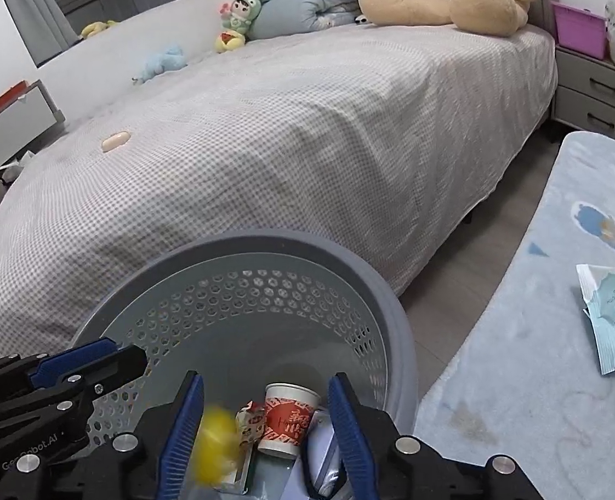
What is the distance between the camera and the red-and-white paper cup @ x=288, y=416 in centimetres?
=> Approximately 35.0 cm
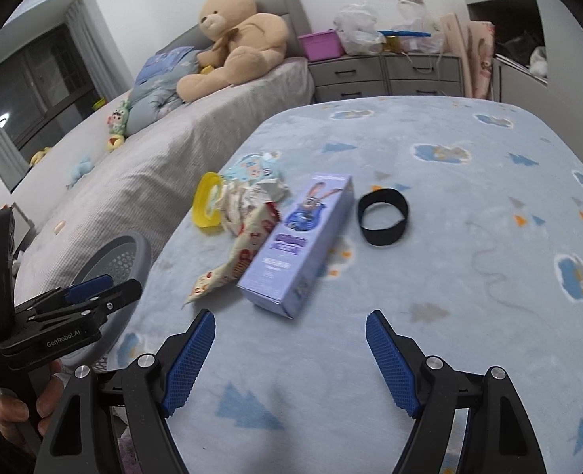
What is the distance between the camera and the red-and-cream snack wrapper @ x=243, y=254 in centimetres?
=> Approximately 20.7 cm
